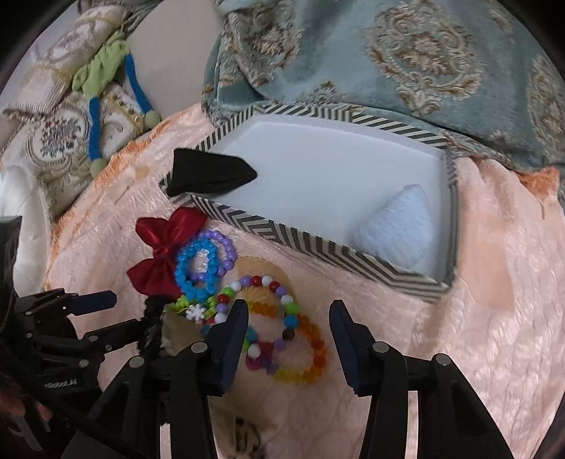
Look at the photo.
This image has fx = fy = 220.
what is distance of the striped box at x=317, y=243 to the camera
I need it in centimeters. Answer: The range from the camera to the striped box at x=317, y=243 is 16.1 cm.
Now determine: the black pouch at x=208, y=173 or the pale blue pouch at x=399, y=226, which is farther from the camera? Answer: Of the black pouch at x=208, y=173 and the pale blue pouch at x=399, y=226, the one farther from the camera is the black pouch.
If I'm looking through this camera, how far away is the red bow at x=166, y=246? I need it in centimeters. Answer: The camera is separated from the red bow at x=166, y=246 by 19.4 cm.
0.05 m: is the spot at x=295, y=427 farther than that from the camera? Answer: Yes
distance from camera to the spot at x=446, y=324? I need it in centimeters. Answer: The spot at x=446, y=324 appears at a camera distance of 12.1 cm.
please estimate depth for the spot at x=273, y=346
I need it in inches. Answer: The camera sees the spot at x=273, y=346 at a depth of 5.6 in.
